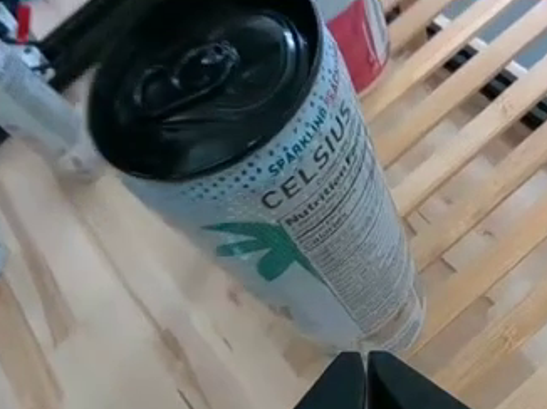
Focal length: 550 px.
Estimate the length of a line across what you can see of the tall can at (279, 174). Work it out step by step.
True span ≈ 5.1 cm
Endpoints: (167, 219), (370, 139)
Span in pixels = √((370 − 167)² + (219 − 139)²) = 218 px
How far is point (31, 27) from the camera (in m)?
0.695
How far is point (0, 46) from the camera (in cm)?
44.1
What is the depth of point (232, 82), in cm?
11.1
